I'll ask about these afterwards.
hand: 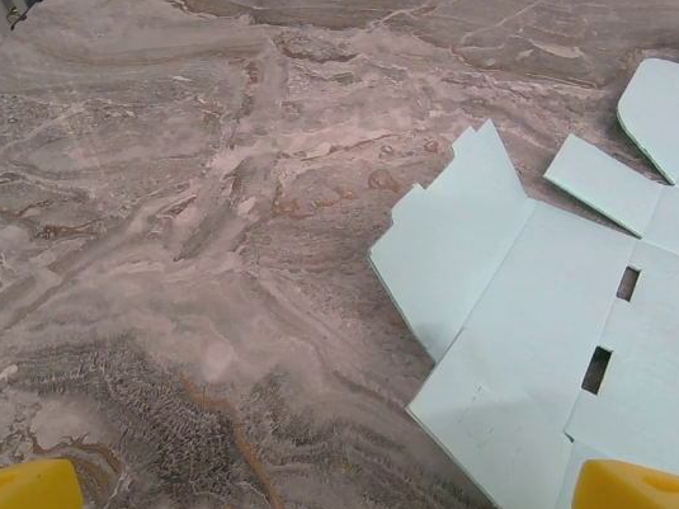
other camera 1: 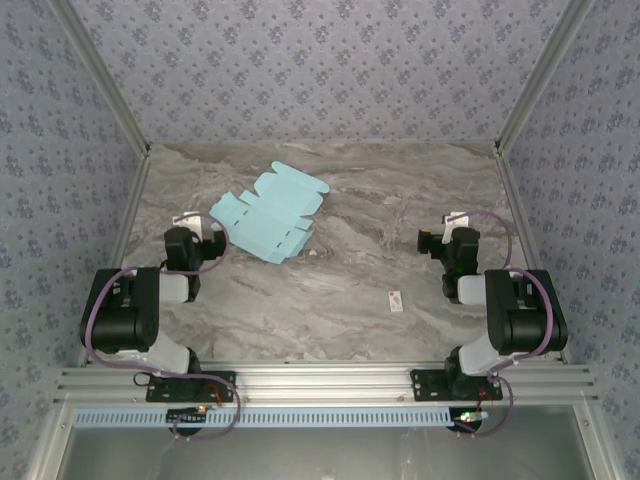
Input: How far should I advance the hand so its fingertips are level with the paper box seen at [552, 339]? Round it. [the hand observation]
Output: Around 3 inches
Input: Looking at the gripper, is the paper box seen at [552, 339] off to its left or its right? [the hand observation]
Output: Right
